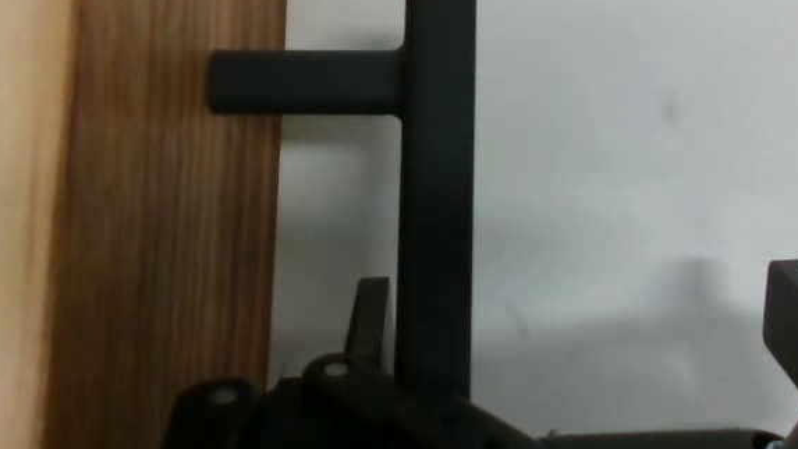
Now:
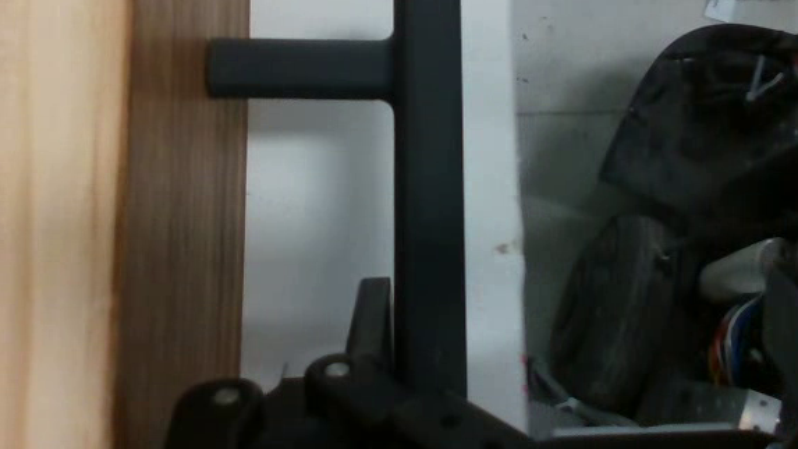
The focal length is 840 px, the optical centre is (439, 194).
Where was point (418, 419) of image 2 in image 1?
on the gripper
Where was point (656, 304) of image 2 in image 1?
out of view
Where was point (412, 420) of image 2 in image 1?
on the gripper
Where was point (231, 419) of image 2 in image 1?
on the gripper
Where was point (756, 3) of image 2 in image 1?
out of view
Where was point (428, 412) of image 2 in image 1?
on the gripper
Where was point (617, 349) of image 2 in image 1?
out of view
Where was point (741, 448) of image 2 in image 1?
on the gripper
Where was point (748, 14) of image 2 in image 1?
out of view
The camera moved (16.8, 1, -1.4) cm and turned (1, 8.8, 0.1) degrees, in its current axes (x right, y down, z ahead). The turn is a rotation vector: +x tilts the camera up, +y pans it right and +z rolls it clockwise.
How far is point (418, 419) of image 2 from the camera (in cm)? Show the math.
Same point in image 1: it moves with the camera, so can't triangulate
Depth ≈ 11.3 cm
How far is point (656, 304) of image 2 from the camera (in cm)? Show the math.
Same point in image 1: out of view, so can't triangulate
Depth ≈ 84.5 cm
